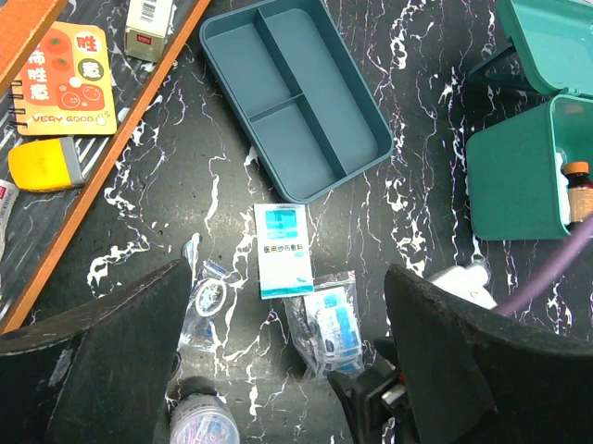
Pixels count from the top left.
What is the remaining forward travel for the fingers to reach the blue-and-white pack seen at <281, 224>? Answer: Roughly 17.6 centimeters
